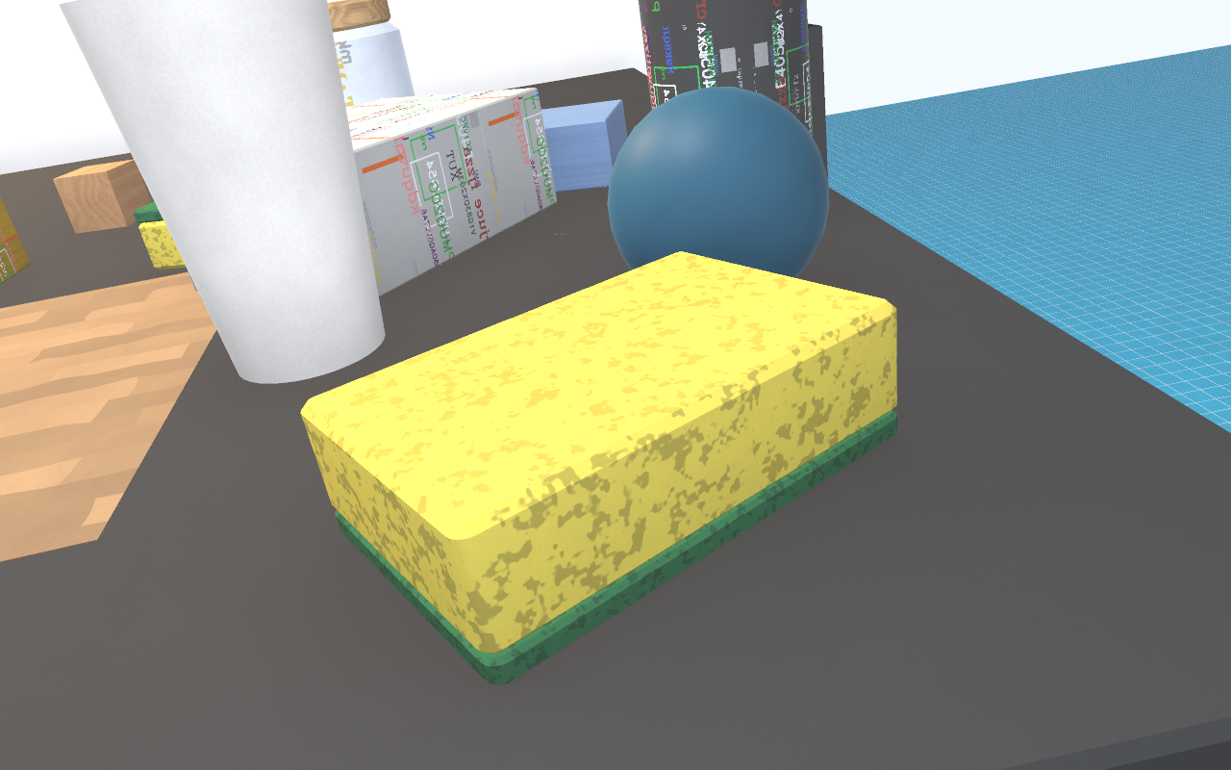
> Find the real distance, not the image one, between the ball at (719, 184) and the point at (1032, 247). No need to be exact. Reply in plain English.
The distance from the ball at (719, 184) to the point at (1032, 247) is 268cm.
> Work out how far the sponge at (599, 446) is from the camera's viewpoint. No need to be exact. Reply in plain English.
The camera is separated from the sponge at (599, 446) by 15cm.
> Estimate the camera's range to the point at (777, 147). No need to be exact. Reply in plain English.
The camera is separated from the point at (777, 147) by 24cm.
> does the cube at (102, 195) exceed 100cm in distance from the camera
Nope
